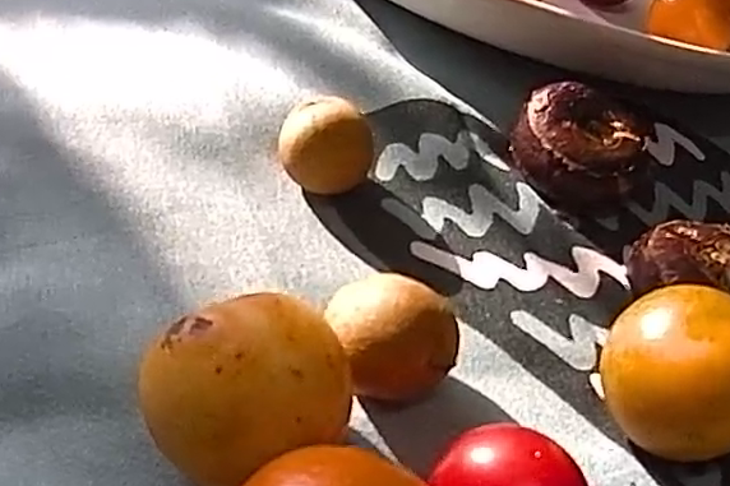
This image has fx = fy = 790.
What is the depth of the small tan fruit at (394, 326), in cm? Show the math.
Real size ≈ 2.7 cm
Opposite edges: (373, 275), (423, 397)
Size in the image = √((423 − 373)² + (397 − 275)²) = 132 px
Distance = focal length × real size / size in the image = 790 × 2.7 / 132 = 16.2 cm
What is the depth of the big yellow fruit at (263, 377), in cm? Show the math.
Real size ≈ 3.8 cm
Opposite edges: (150, 433), (340, 340)
Size in the image = √((340 − 150)² + (433 − 340)²) = 212 px
Distance = focal length × real size / size in the image = 790 × 3.8 / 212 = 14.2 cm
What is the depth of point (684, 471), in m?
0.164
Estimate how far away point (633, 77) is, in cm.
24.5
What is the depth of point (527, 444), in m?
0.138
